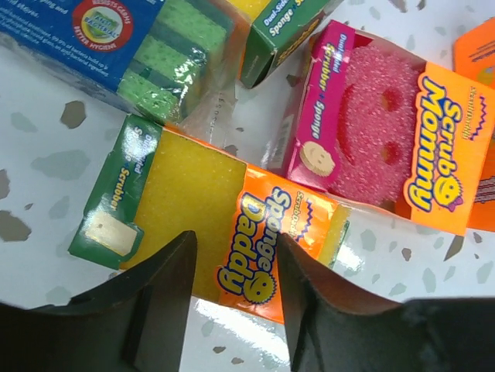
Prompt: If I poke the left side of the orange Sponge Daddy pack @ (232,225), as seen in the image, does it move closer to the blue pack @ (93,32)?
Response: no

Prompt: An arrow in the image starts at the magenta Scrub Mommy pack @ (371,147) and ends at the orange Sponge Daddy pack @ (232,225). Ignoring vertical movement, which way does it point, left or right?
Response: left

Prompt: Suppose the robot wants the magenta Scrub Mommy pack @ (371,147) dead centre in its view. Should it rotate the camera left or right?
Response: right

